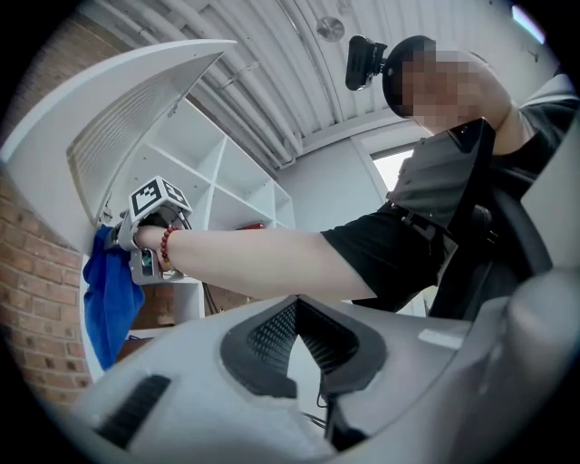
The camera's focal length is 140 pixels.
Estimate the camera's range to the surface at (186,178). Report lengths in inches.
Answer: 15.3 in
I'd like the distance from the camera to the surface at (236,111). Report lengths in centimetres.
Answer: 92.0 cm
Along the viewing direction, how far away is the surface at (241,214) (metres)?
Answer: 0.667 m
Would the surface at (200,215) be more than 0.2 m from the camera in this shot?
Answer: yes
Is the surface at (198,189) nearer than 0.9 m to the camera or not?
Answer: yes
